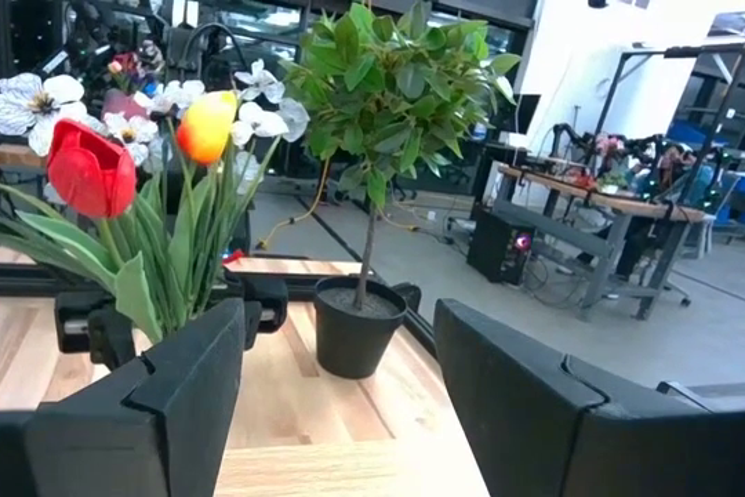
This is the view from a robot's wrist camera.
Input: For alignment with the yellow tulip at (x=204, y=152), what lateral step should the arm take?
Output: For the yellow tulip at (x=204, y=152): 7.5 centimetres left.
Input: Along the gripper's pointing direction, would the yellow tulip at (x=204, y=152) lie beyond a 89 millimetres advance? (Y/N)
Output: Y.
